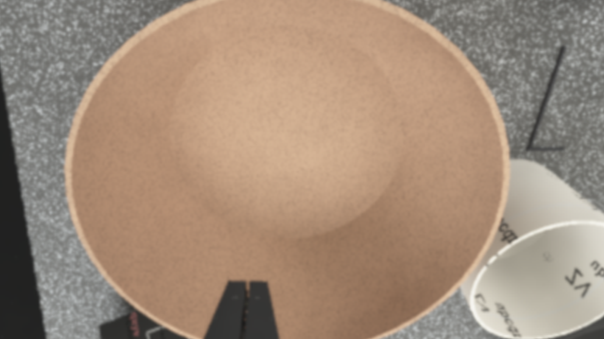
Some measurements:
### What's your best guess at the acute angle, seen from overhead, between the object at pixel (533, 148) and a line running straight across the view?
89 deg

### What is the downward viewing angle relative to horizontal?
61 deg

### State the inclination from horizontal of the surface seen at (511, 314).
89 deg

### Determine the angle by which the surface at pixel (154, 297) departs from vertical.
5 deg

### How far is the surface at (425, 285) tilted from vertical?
6 deg

